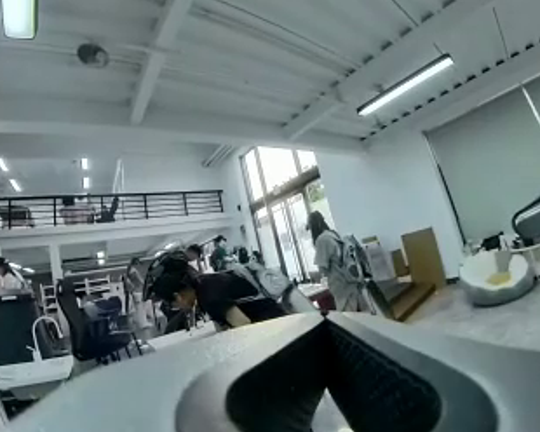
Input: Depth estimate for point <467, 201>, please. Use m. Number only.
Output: 3.52
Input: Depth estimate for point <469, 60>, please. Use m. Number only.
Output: 2.40
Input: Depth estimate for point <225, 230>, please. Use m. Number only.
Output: 6.21
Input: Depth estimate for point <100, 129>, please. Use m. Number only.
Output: 2.19
